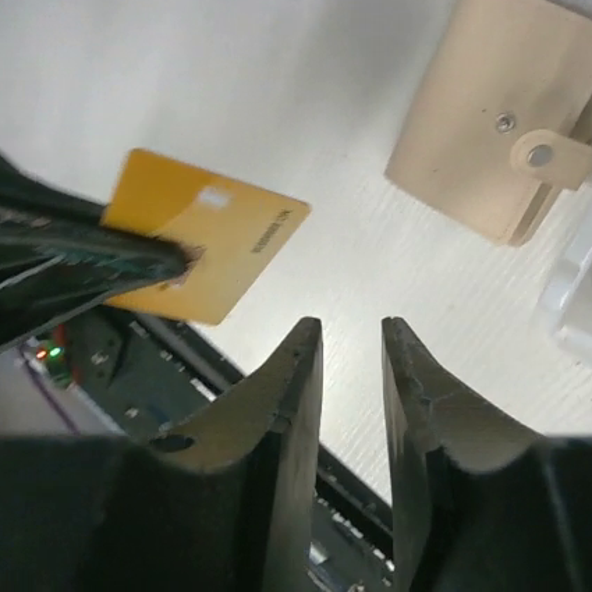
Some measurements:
How far to go forward till I'm level with the yellowish card at (184,205) in centimeters? Roughly is fine. Format: JSON
=> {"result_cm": 5}
Give the lateral move that would center the gripper on the yellowish card at (184,205). (Unit: centimeters) Roughly is fine. Format: JSON Use signs: + is right.
=> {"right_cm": -5}
How far from the camera would you say the tan card holder at (530,73) is in centimeters? Roughly is fine. Format: JSON
=> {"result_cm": 25}
Determine the left-right offset of the tan card holder at (530,73) from the fingertips. (Unit: centimeters) Roughly is fine. Format: JSON Positive means right.
=> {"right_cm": 8}
